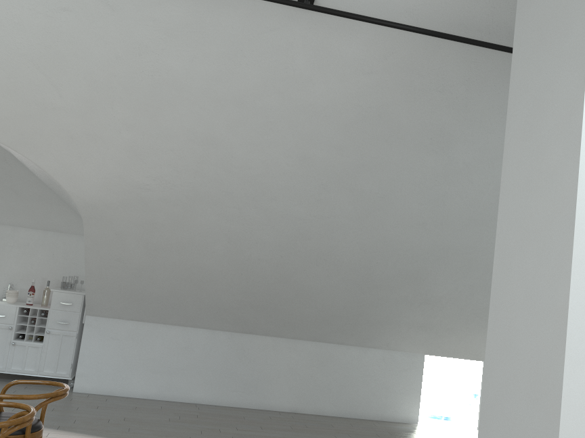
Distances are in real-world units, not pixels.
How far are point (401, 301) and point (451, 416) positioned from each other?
15.1 m

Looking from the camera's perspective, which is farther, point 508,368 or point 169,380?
point 169,380

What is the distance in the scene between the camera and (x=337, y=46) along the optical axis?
14.8 ft

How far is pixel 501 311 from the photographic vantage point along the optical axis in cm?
338

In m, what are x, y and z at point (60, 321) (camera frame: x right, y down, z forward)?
(-2.84, 1.26, 7.34)

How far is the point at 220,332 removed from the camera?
7520mm

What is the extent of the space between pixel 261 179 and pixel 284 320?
244 cm

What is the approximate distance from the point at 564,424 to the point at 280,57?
3117 mm

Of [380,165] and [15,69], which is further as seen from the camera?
[380,165]

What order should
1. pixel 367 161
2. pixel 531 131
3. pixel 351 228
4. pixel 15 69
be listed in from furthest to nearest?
pixel 351 228
pixel 367 161
pixel 15 69
pixel 531 131

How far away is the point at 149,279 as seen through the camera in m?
6.69

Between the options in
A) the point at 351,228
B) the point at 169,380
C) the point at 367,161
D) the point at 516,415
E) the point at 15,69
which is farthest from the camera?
the point at 169,380

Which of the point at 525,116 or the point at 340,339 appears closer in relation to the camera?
the point at 525,116

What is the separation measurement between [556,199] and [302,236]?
133 inches

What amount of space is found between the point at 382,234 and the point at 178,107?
8.16 ft

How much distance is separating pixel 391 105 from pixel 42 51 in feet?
9.04

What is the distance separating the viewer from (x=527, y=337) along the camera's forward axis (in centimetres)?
311

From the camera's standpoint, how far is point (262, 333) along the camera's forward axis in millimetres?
7584

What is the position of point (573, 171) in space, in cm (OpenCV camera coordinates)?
(137, -23, 294)

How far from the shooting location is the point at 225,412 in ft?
23.4

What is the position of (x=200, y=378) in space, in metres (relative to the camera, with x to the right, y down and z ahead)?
(-1.13, 1.97, 7.43)

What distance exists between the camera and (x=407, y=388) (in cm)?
795

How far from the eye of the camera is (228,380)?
7.50m
